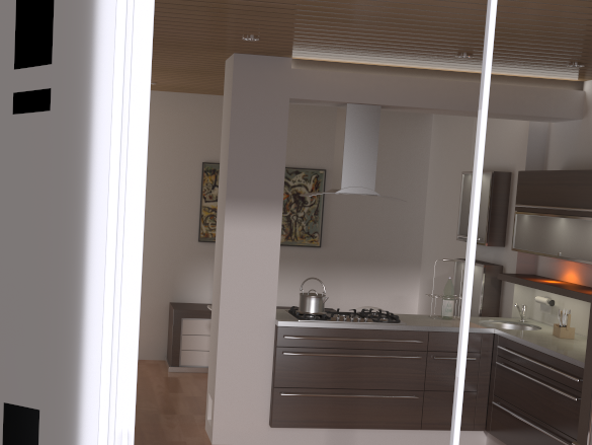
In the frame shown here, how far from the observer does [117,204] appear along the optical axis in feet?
8.54

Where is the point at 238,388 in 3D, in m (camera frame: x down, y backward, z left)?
(1.16, -6.23, 0.40)

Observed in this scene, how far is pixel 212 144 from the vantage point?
9.04 metres

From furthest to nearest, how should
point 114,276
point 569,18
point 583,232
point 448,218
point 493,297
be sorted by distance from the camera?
point 448,218
point 493,297
point 583,232
point 569,18
point 114,276

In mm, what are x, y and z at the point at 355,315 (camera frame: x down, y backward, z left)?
(691, -6669, -440)

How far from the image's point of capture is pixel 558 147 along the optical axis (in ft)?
22.9

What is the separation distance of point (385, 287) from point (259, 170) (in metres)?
3.69

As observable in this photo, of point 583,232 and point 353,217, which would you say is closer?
point 583,232

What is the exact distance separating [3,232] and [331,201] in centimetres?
692

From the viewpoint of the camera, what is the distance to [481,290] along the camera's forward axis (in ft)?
24.2

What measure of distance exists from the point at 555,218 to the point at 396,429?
1836 mm

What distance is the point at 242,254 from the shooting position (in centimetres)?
619

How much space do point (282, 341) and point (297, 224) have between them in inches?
125

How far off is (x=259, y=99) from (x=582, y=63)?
2.06 m

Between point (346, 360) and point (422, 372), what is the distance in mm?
569

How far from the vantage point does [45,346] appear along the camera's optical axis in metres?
2.57

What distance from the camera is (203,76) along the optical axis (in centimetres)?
751

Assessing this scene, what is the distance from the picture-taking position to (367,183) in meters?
6.44

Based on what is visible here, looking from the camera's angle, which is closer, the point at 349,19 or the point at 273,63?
the point at 349,19

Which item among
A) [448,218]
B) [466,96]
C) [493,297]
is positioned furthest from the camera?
[448,218]

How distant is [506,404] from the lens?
6281 millimetres

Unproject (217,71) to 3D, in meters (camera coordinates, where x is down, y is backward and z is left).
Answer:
(-1.19, -7.13, 0.63)
